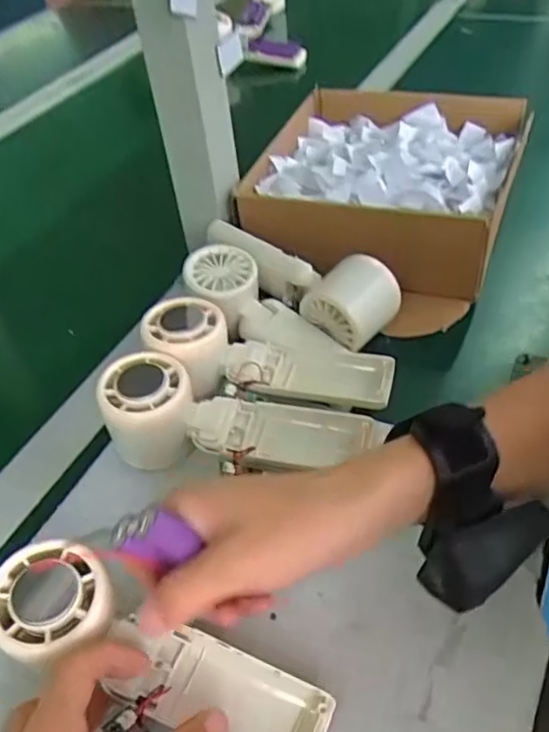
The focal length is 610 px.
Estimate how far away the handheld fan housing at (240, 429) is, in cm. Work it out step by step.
Endpoints: (100, 374), (355, 454)
True size ≈ 16.3 cm
Size in pixels = √((355 − 100)² + (454 − 374)²) = 267 px
Distance = focal length × true size ÷ size in pixels = 610 × 16.3 ÷ 267 = 37.2 cm
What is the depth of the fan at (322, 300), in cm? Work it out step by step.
Endpoints: (216, 220), (377, 334)
True size ≈ 15.4 cm
Size in pixels = √((377 − 216)² + (334 − 220)²) = 197 px
Distance = focal length × true size ÷ size in pixels = 610 × 15.4 ÷ 197 = 47.7 cm
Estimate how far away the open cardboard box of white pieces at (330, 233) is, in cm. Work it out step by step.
Endpoints: (235, 205), (506, 205)
True size ≈ 24.0 cm
Size in pixels = 506 − 235 = 271 px
Distance = focal length × true size ÷ size in pixels = 610 × 24.0 ÷ 271 = 54.0 cm
